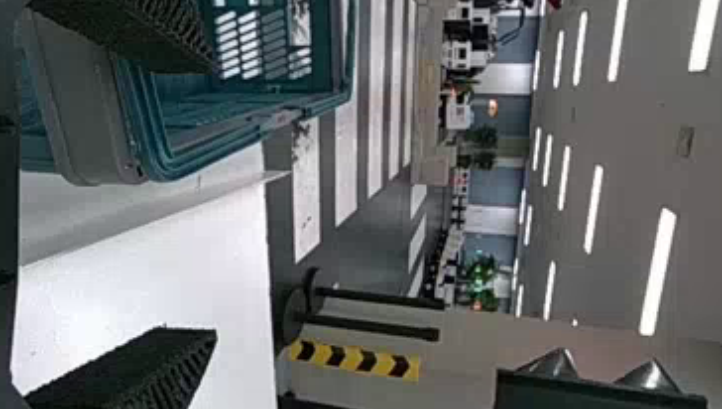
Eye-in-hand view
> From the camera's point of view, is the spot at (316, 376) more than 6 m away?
No
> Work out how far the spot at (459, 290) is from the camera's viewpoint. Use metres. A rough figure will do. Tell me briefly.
That's 10.4 m.
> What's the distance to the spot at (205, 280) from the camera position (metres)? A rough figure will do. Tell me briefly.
0.5 m from the camera.
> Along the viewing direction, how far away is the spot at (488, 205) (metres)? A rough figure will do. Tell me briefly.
Roughly 12.8 m.
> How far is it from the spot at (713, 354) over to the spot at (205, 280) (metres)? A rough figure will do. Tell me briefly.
It comes to 3.2 m.
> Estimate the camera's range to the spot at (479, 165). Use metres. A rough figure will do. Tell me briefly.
It's about 12.7 m away.
